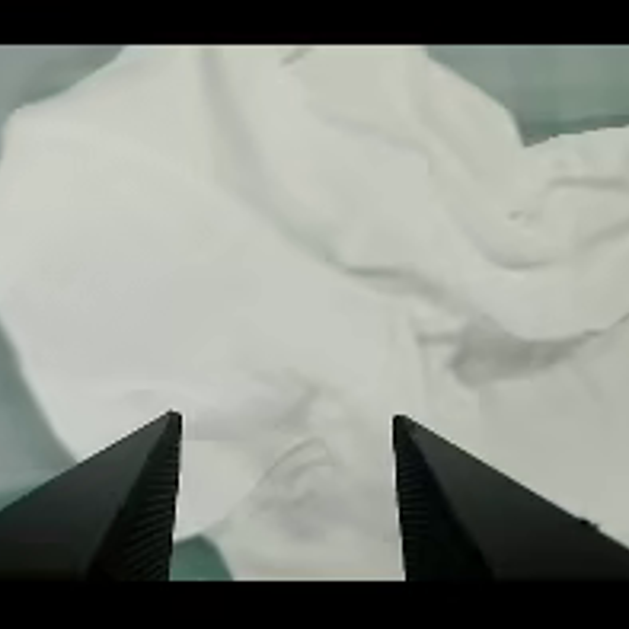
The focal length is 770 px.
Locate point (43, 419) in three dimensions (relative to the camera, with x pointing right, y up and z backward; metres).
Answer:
(-0.114, -0.044, -0.319)

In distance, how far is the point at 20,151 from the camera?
29.9cm

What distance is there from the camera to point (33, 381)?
0.306 m

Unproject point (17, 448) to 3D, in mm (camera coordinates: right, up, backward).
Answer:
(-124, -56, -317)

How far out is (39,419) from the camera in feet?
1.044

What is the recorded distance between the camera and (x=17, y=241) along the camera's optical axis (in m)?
0.299

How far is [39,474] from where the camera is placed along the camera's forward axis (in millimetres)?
320

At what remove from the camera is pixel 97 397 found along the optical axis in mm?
319

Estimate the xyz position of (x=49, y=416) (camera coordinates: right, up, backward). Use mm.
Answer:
(-108, -42, -310)

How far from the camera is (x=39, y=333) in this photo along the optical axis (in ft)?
1.004

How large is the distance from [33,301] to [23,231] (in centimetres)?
2.8

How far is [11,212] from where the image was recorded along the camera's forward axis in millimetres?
298

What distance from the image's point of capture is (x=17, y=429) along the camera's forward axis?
1.039 ft
